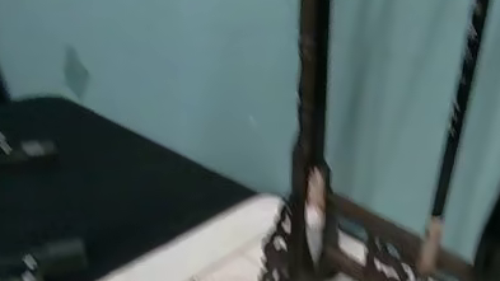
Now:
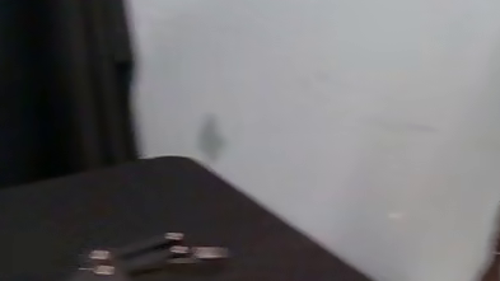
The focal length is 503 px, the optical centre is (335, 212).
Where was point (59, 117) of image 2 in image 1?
out of view
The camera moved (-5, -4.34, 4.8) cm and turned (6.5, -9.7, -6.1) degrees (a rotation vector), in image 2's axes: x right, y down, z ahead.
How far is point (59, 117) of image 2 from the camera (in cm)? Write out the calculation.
In image 1: out of view, so can't triangulate
Depth: about 83.1 cm
